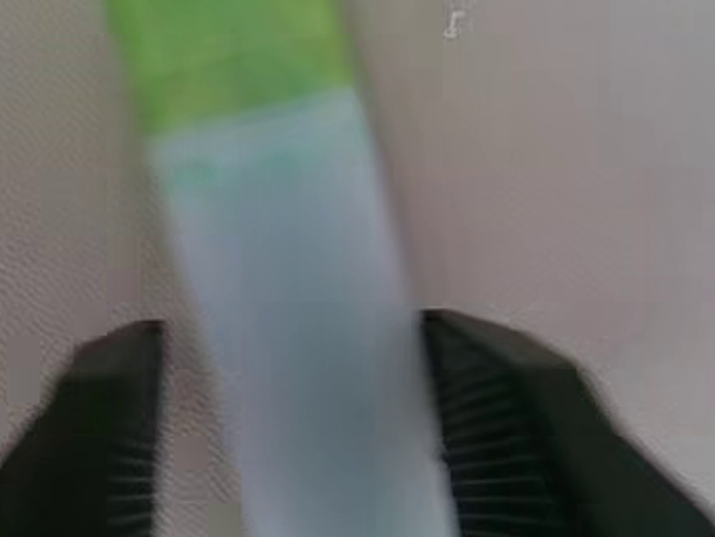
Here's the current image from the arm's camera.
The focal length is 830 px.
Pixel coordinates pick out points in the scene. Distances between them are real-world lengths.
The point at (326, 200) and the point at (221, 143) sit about 1.4 cm from each other.
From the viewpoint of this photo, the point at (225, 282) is 9.4 cm away.
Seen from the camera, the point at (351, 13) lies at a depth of 10.9 cm.
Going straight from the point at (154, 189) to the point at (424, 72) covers 3.9 cm.
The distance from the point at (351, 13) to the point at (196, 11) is 2.6 cm.
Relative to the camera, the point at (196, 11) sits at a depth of 9.0 cm.
